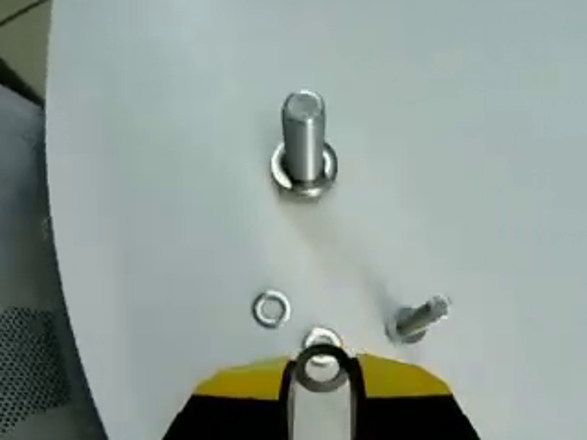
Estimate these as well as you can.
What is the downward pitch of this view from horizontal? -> Approximately 67 deg.
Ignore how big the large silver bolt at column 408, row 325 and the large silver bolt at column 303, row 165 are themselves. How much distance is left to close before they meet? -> Approximately 7.4 centimetres.
